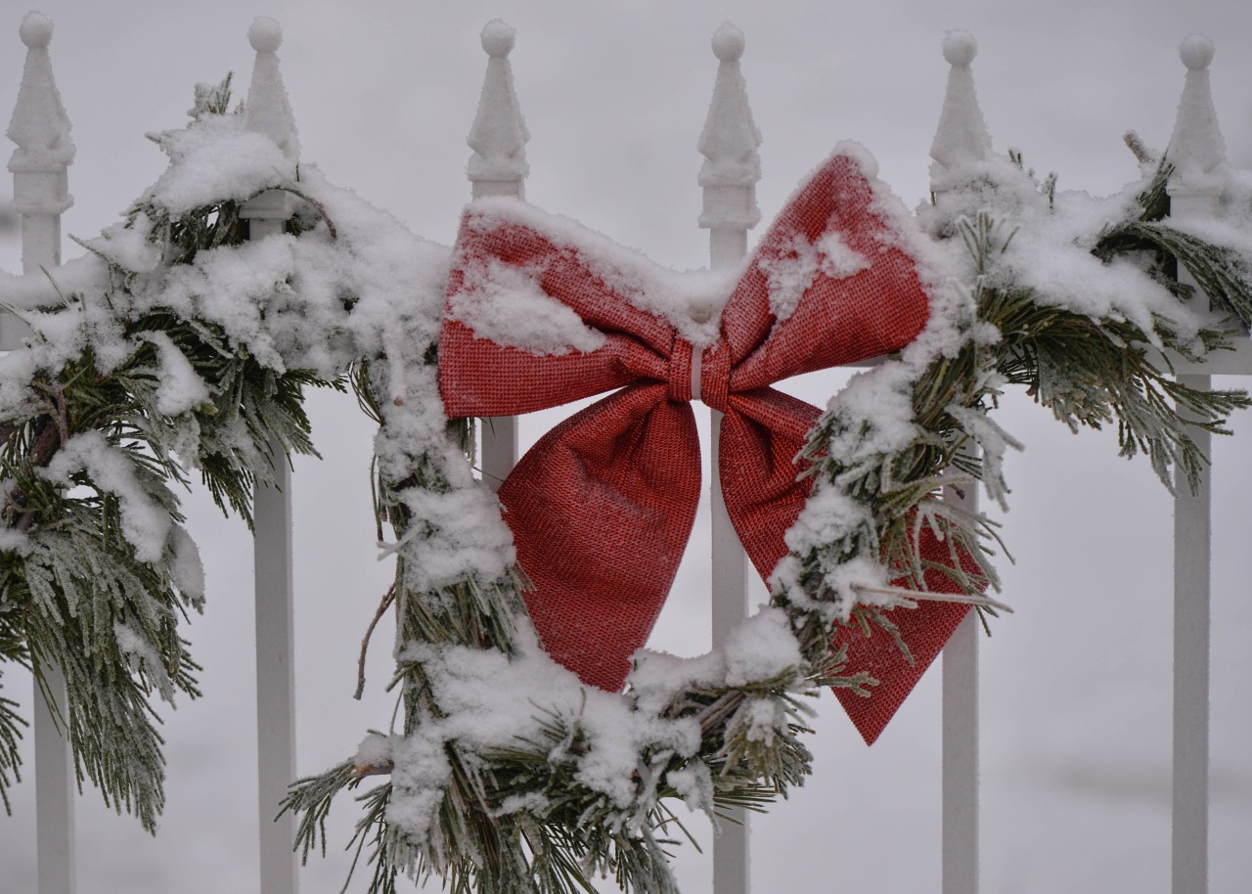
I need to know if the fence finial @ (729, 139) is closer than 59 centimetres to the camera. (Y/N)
N.
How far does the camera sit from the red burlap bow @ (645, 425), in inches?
39.2 inches.
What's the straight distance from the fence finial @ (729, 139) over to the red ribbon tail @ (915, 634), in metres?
0.262 metres.
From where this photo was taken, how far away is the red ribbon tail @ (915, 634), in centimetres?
100.6 centimetres.
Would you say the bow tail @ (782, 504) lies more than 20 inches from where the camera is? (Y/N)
Y.
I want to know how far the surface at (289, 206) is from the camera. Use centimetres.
101.2 centimetres.
